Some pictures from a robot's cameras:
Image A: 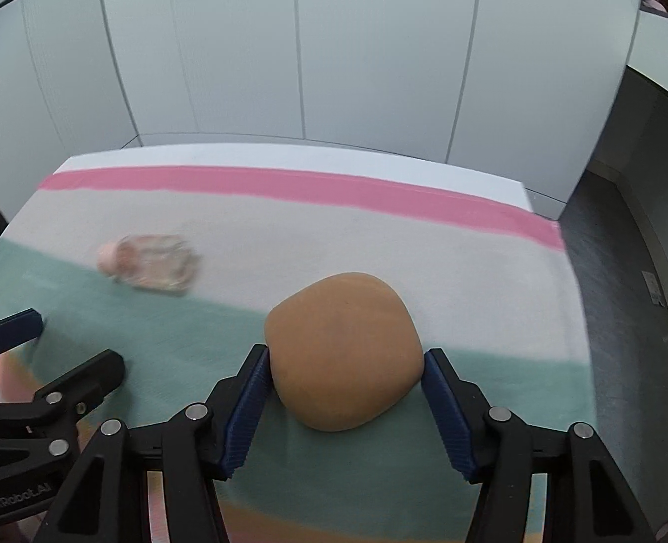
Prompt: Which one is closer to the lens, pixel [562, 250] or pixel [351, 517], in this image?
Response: pixel [351, 517]

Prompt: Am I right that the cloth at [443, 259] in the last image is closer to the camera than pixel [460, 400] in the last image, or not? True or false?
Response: false

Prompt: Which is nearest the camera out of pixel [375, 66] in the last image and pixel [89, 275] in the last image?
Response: pixel [89, 275] in the last image

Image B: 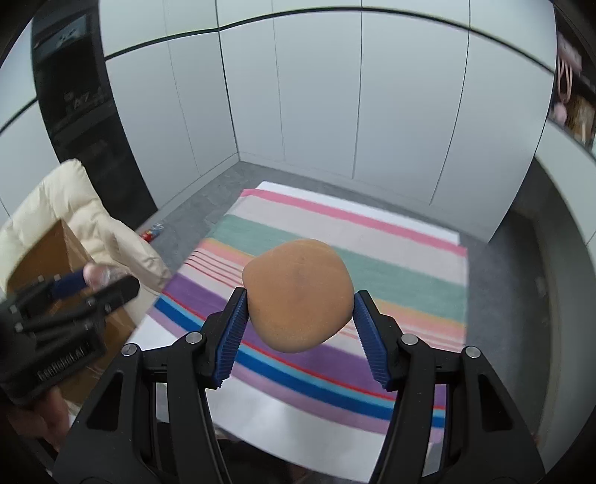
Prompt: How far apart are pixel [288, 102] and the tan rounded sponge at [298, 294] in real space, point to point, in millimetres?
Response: 1287 mm

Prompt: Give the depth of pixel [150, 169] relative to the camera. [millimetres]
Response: 1052 mm

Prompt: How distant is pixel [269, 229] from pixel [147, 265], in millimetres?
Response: 280 mm

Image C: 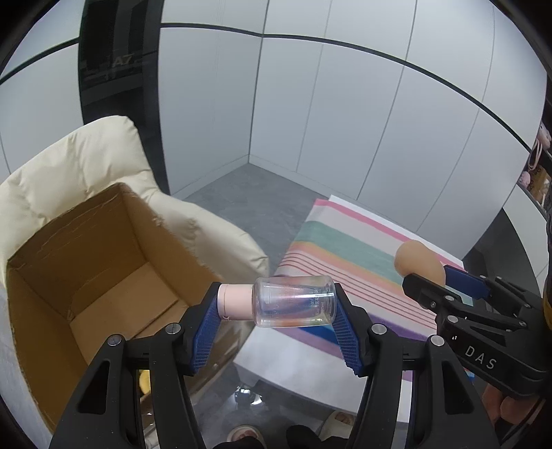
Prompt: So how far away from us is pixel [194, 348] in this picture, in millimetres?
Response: 65 mm

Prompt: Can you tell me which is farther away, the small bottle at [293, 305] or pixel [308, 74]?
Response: pixel [308, 74]

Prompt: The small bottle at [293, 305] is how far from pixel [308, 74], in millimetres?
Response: 1345 mm

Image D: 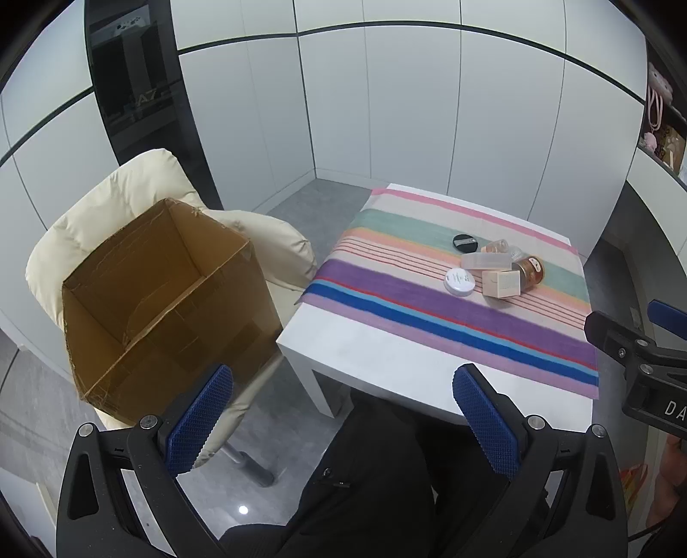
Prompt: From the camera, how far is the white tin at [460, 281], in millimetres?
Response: 423 mm

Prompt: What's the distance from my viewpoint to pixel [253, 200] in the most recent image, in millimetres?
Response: 1338 mm

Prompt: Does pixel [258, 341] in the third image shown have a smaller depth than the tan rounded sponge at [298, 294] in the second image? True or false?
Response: false

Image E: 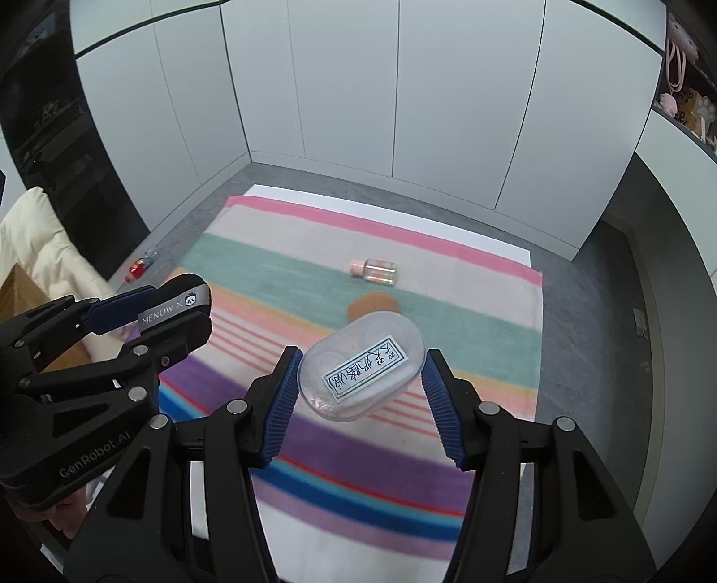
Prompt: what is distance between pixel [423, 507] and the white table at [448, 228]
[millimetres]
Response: 393 mm

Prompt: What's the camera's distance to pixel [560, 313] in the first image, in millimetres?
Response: 121 mm

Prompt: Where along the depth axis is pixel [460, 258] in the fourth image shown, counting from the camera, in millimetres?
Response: 481 mm

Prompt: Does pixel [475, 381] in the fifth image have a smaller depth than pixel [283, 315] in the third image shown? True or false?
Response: false

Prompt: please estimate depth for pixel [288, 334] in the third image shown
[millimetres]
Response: 330 mm

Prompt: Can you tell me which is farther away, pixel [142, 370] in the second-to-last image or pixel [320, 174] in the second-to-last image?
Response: pixel [320, 174] in the second-to-last image

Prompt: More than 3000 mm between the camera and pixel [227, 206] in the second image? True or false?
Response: false

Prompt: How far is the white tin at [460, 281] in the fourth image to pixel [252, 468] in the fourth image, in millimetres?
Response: 634 mm

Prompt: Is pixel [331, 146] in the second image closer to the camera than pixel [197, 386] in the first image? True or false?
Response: false

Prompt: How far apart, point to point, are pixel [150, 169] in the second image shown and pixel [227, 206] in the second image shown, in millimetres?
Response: 512 mm

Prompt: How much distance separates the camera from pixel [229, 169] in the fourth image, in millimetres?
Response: 1108 mm

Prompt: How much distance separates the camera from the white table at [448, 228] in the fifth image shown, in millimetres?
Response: 428 mm

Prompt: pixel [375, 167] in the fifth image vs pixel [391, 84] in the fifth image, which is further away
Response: pixel [375, 167] in the fifth image

